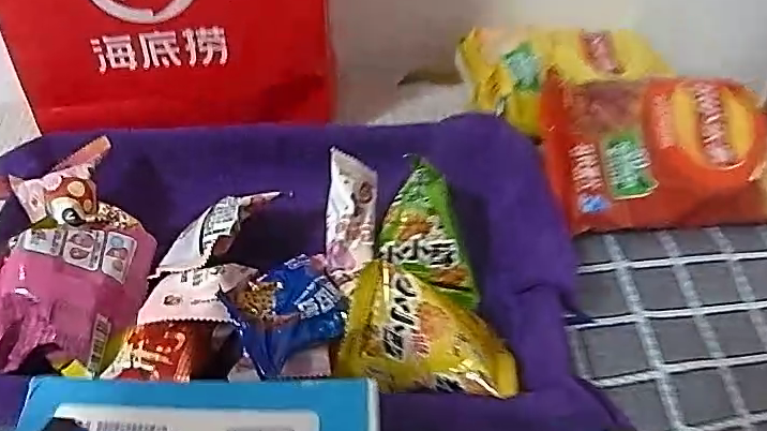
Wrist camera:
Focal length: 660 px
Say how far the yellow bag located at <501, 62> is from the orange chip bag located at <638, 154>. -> approx. 5.0 inches
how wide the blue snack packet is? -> approx. 2.1 inches
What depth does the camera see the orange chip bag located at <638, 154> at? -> approx. 15.1 inches
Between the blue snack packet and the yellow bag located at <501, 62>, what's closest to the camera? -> the blue snack packet
